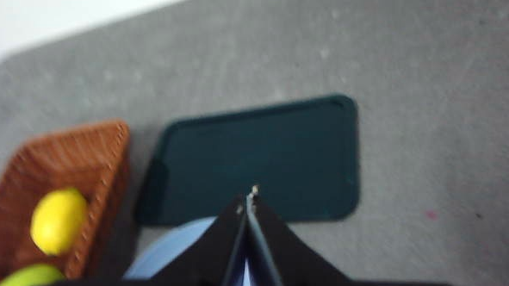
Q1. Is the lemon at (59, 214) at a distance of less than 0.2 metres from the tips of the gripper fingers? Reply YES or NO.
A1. NO.

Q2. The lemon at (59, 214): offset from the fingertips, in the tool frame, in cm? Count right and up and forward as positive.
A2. (-22.0, -18.7, 28.7)

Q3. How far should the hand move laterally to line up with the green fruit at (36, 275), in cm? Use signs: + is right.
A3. -21.0

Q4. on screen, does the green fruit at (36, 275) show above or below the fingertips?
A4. Below.

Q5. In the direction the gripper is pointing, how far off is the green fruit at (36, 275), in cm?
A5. 20.6

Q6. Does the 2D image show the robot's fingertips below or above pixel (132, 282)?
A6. Above.

